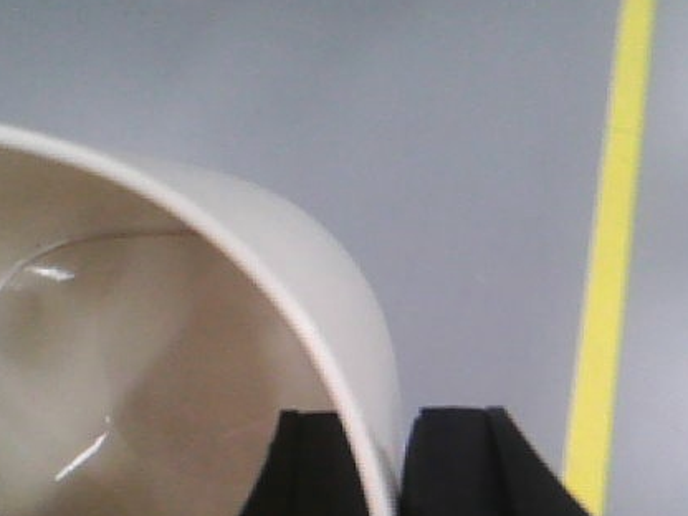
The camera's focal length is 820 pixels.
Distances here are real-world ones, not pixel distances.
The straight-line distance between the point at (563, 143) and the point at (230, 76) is sixty-three centimetres.
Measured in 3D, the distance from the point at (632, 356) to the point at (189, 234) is one hundred fifteen centimetres.
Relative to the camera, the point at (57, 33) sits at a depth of one hundred sixty-two centimetres.
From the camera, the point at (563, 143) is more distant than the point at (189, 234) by one hundred twenty-four centimetres.
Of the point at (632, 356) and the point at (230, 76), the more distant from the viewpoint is the point at (230, 76).
